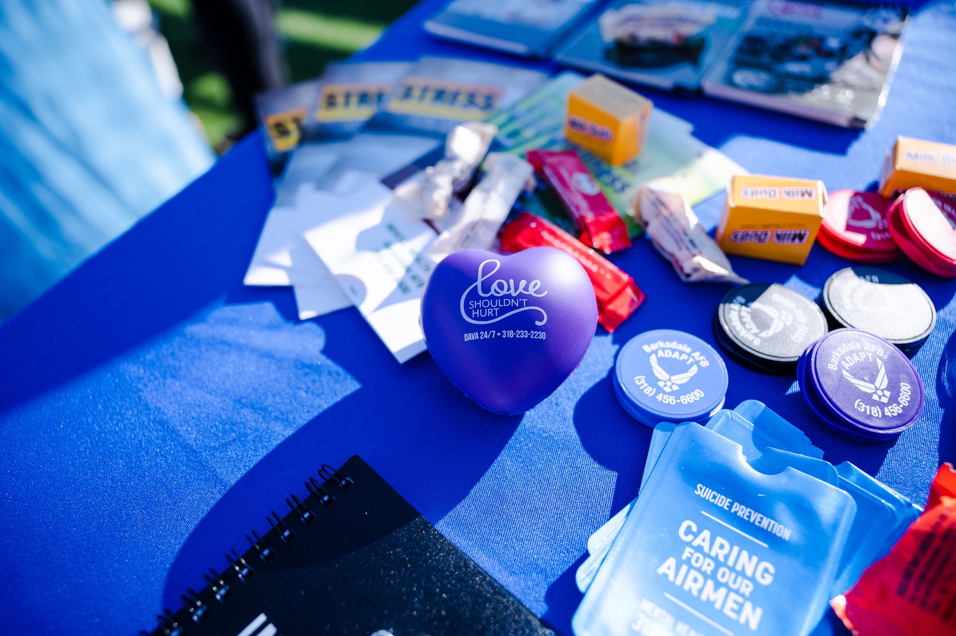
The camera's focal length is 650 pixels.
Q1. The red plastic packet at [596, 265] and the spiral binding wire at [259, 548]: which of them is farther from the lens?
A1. red plastic packet

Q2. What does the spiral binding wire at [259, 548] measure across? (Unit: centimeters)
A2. 1.2

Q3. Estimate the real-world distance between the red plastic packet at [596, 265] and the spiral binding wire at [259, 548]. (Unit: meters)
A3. 0.183

